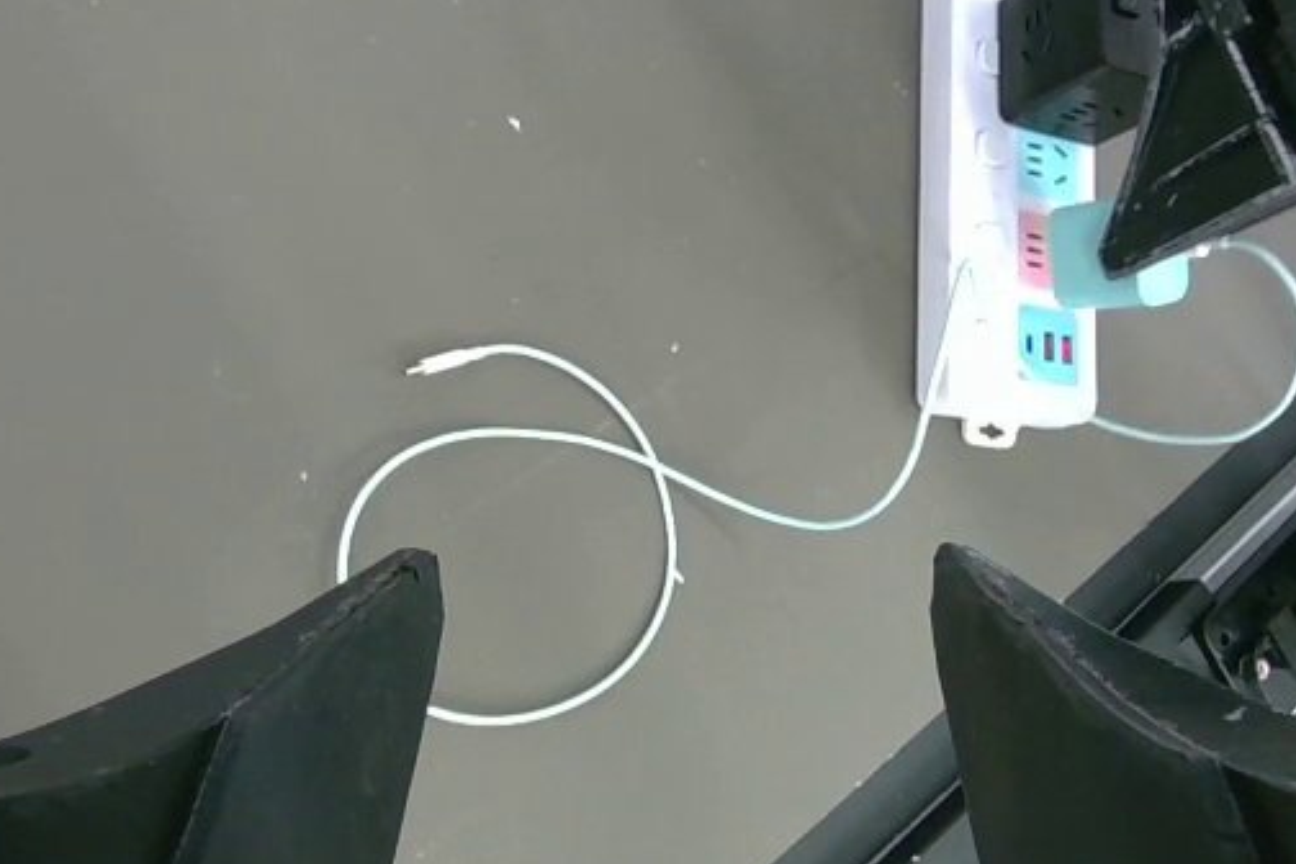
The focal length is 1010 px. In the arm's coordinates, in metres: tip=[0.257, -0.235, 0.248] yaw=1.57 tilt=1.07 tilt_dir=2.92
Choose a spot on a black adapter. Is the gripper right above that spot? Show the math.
Black adapter: at (1078, 32)
Where the gripper would land: (456, 592)
Error right in the image ≈ 0.223 m
Error up in the image ≈ 0.217 m
Image right, in the arm's axes = (cos(yaw), sin(yaw)) = (cos(1.57), sin(1.57)) = (0.001, 1.000)
Image up, in the arm's axes = (-sin(yaw), cos(yaw)) = (-1.000, 0.001)
Move = error right × image right + error up × image up = 0.223 × (0.001, 1.000) + 0.217 × (-1.000, 0.001) = (-0.217, 0.223) m
Goal = tip + move = (0.257, -0.235) + (-0.217, 0.223) = (0.040, -0.012) m
Length of the move = √((-0.217)² + 0.223²) = 0.311 m
Lined up (within 0.02 m)? 0.311 ≥ 0.02, so no
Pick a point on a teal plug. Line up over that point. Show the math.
Teal plug: at (1083, 286)
Where the gripper would land: (456, 592)
Error right in the image ≈ 0.225 m
Error up in the image ≈ 0.116 m
Image right, in the arm's axes = (cos(yaw), sin(yaw)) = (cos(1.57), sin(1.57)) = (0.001, 1.000)
Image up, in the arm's axes = (-sin(yaw), cos(yaw)) = (-1.000, 0.001)
Move = error right × image right + error up × image up = 0.225 × (0.001, 1.000) + 0.116 × (-1.000, 0.001) = (-0.116, 0.225) m
Goal = tip + move = (0.257, -0.235) + (-0.116, 0.225) = (0.141, -0.010) m
Length of the move = √((-0.116)² + 0.225²) = 0.253 m
Lined up already (within 0.02 m)? 0.253 ≥ 0.02, so no
